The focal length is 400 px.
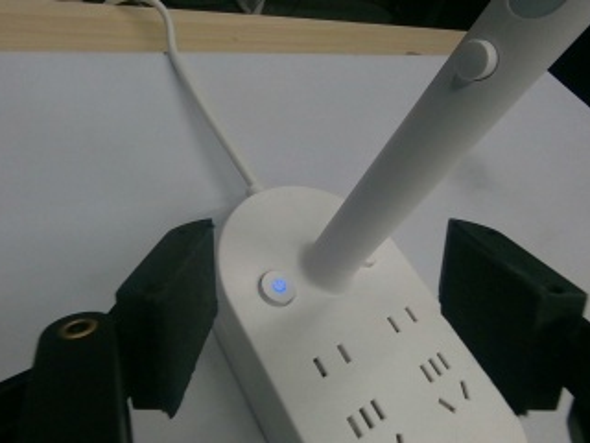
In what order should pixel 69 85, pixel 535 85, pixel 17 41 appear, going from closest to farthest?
1. pixel 69 85
2. pixel 17 41
3. pixel 535 85

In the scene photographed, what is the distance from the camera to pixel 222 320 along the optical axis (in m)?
0.169

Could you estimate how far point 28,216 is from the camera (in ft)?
0.592

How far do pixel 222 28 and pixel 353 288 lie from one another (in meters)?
0.303

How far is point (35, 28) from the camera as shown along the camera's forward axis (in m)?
0.281

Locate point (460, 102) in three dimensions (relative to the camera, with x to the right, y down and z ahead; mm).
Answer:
(44, -32, 107)

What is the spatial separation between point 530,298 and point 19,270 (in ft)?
0.603

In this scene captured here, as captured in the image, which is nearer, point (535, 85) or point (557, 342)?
point (557, 342)

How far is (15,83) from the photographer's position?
0.223 metres

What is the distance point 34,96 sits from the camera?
22.2 centimetres

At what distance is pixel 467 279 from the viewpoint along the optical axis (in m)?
0.090

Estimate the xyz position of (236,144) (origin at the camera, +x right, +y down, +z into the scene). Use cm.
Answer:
(-3.8, -5.0, 26.0)

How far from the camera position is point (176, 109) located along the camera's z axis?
10.19 inches

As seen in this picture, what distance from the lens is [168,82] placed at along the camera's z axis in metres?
0.271

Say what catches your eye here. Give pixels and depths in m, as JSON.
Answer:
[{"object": "stem", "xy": [401, 176], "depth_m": 0.130}, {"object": "round button", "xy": [277, 288], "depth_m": 0.168}]

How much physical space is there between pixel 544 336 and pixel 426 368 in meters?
0.114

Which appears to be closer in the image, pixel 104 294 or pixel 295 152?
pixel 104 294

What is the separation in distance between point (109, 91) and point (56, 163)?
0.222 feet
